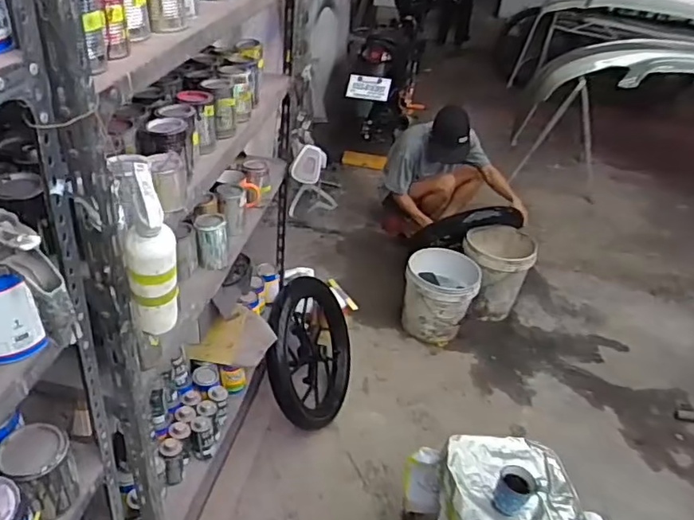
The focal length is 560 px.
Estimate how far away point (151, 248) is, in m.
0.708
